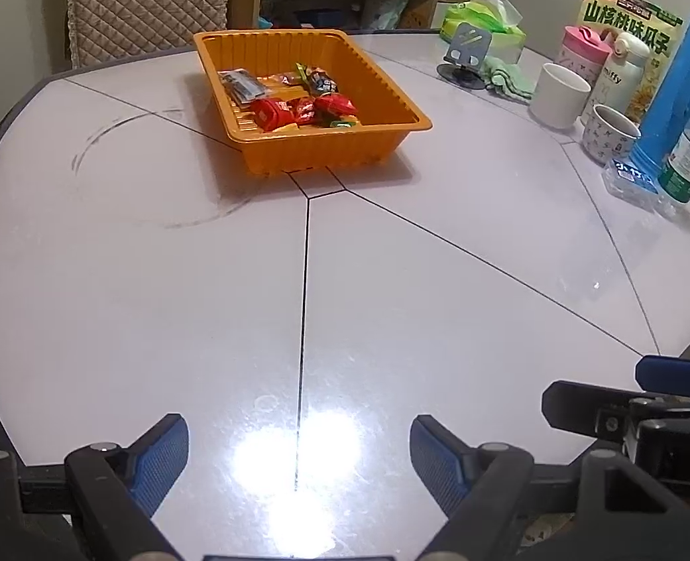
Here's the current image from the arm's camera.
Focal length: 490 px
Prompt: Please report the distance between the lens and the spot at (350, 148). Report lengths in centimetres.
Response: Seen from the camera, the spot at (350, 148) lies at a depth of 50.3 cm.

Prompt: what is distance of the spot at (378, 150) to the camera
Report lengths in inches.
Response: Seen from the camera, the spot at (378, 150) lies at a depth of 20.6 in.

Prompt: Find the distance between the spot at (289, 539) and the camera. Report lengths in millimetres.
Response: The depth of the spot at (289, 539) is 283 mm.

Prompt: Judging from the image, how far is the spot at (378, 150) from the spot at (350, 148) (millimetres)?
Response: In the real scene, the spot at (378, 150) and the spot at (350, 148) are separated by 37 mm, point to point.

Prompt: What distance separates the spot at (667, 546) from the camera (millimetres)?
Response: Along the camera's viewing axis, the spot at (667, 546) is 55 mm out.

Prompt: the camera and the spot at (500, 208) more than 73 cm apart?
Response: no

